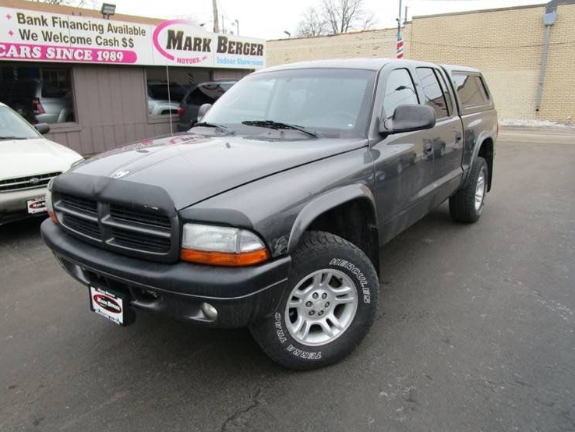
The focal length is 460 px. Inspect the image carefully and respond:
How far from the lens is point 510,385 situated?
2553 millimetres

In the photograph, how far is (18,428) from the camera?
226 cm

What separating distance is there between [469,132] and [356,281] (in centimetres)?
282

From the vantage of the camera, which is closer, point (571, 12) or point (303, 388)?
point (303, 388)

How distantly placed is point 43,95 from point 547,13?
20460 millimetres

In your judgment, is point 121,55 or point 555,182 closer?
point 555,182

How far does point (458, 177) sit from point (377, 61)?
1.65 m

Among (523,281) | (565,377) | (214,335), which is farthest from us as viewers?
(523,281)

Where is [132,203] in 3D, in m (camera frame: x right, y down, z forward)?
(-0.78, -0.06, 2.26)

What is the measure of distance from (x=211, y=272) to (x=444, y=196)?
9.76ft

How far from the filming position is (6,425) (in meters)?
2.29

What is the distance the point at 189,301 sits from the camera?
217 cm

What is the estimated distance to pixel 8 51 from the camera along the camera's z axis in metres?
8.27

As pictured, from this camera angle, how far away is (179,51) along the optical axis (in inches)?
443

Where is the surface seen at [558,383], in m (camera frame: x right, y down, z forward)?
(1.50, 0.93, 2.57)

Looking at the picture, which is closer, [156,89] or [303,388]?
[303,388]

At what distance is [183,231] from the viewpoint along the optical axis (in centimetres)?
217

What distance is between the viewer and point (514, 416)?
2312 mm

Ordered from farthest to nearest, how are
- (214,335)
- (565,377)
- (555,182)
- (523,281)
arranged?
(555,182) > (523,281) > (214,335) > (565,377)

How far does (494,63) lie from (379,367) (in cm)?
2299

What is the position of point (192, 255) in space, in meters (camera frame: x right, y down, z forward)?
(-0.46, 0.19, 2.18)

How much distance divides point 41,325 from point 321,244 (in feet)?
7.16

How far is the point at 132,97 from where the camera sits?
1074 cm
